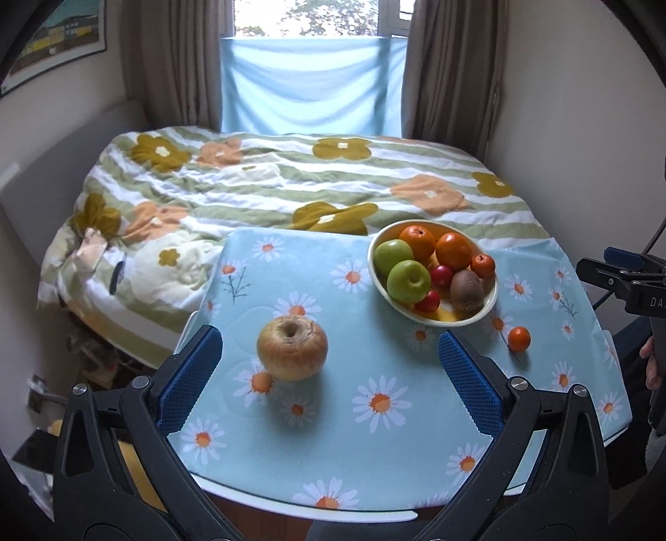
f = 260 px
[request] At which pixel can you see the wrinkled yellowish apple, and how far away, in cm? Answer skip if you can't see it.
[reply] (x=292, y=348), 22 cm
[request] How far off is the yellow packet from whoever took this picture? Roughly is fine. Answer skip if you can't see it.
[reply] skip
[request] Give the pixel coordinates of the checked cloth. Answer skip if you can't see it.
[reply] skip
